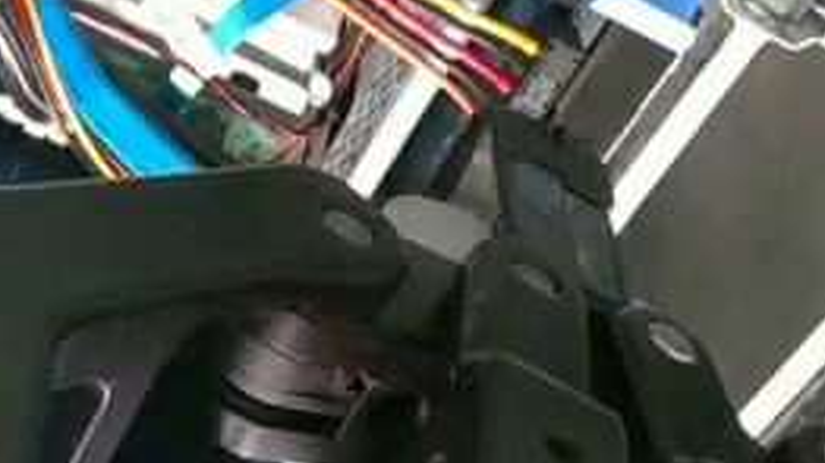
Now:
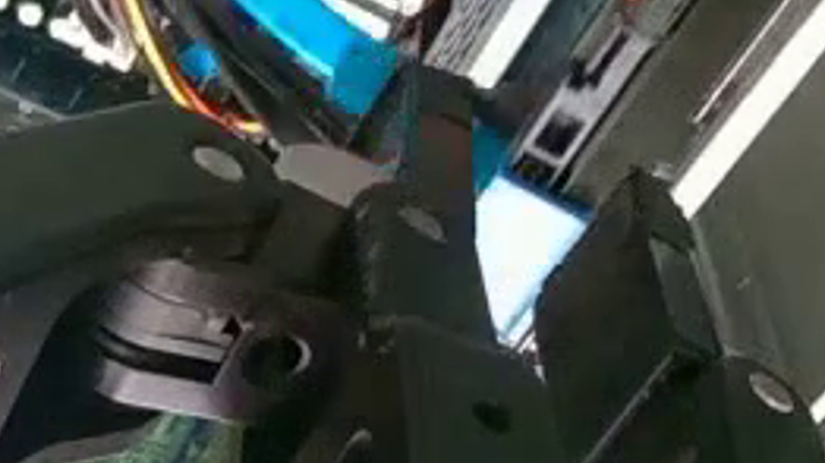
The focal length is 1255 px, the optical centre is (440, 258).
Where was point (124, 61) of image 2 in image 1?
[60, 138]
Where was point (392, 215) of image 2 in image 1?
moved
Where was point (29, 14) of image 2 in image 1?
out of view
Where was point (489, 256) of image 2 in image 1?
hidden
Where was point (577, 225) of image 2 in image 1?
hidden
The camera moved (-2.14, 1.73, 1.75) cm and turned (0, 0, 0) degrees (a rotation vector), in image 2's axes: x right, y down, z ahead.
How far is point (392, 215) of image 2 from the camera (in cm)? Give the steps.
Match in image 1: it moved, so can't triangulate
Depth ≈ 11.5 cm
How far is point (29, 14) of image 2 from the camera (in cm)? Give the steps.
Match in image 1: out of view, so can't triangulate
Depth ≈ 32.6 cm
